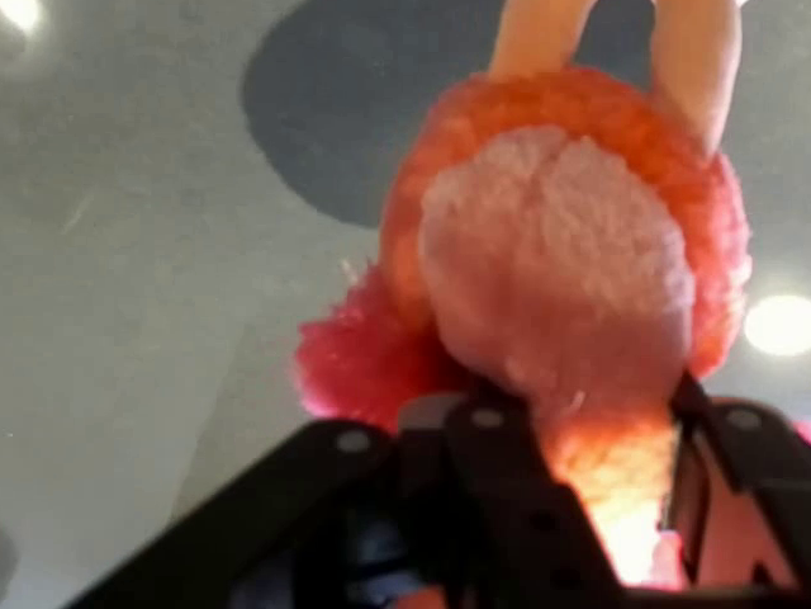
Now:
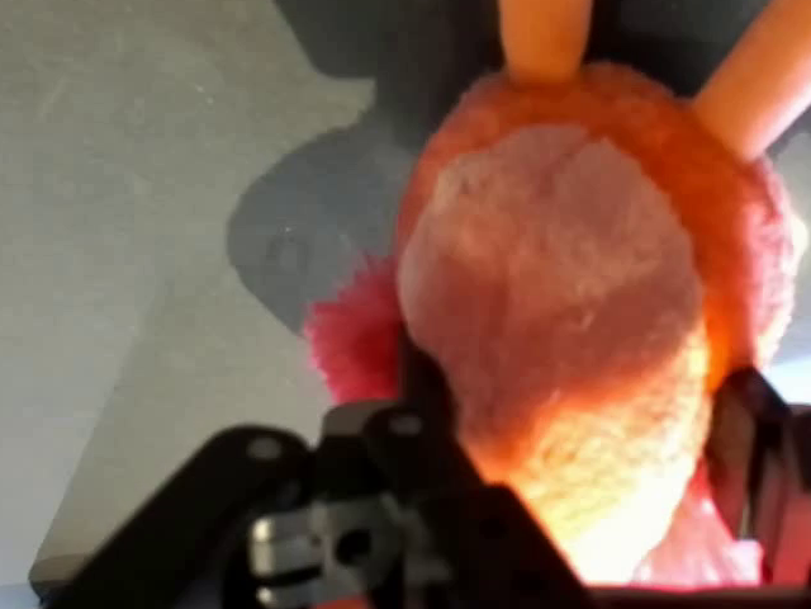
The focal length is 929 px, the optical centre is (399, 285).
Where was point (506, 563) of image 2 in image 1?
on the gripper
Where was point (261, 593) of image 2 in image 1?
on the gripper
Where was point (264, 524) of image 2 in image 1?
on the gripper
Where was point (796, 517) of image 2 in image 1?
on the gripper
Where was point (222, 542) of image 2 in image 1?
on the gripper
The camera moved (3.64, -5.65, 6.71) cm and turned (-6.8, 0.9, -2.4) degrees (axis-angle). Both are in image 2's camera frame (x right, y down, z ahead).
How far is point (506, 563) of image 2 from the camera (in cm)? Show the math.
Same point in image 1: it moves with the camera, so can't triangulate
Depth ≈ 9.1 cm
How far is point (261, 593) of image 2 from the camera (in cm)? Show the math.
Same point in image 1: it moves with the camera, so can't triangulate
Depth ≈ 11.6 cm
